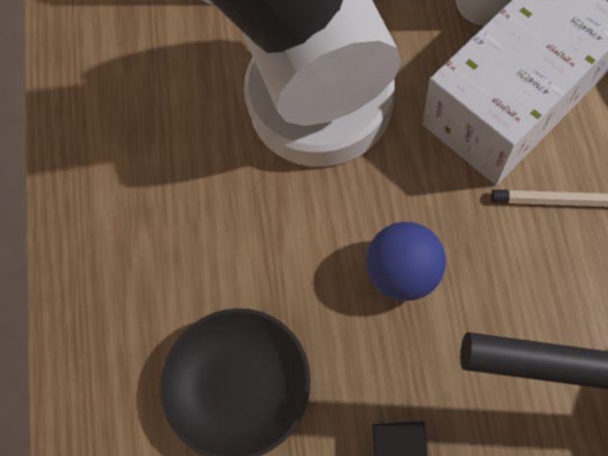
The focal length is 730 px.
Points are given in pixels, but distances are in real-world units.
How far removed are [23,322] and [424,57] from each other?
21.54 inches

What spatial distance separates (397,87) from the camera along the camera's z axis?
0.595m

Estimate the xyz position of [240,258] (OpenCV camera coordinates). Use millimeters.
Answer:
(-48, 23, 558)

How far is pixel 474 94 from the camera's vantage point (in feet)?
1.660

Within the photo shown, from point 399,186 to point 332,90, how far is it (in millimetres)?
115

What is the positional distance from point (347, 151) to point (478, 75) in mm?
112

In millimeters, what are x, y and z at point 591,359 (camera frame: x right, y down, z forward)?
(161, 74, 402)

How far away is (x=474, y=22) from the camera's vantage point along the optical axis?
1.973 feet

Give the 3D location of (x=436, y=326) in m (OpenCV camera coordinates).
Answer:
(0.097, 0.072, 0.528)

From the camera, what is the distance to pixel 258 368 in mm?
525

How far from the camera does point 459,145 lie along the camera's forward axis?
0.557 meters

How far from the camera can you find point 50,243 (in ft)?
1.885

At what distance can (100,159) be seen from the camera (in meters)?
0.595

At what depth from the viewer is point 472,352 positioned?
396 mm

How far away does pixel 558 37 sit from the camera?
0.515 m

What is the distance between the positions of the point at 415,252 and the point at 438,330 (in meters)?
0.073

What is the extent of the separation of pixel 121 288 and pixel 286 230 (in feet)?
0.436
